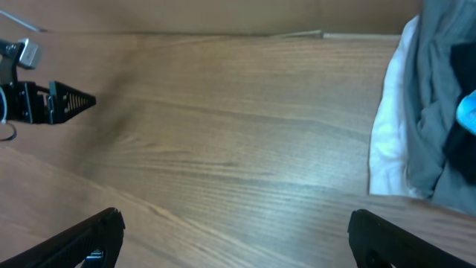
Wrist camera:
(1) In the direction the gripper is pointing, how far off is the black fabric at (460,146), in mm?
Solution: 145 millimeters or so.
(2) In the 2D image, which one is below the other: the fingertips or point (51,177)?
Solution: In the 2D image, the fingertips are below point (51,177).
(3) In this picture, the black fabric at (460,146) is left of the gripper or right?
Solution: Hmm, right.
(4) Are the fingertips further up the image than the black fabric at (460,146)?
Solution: No.
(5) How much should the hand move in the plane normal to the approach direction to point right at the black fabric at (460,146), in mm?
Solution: Move 227 millimeters to the right and 42 millimeters down.
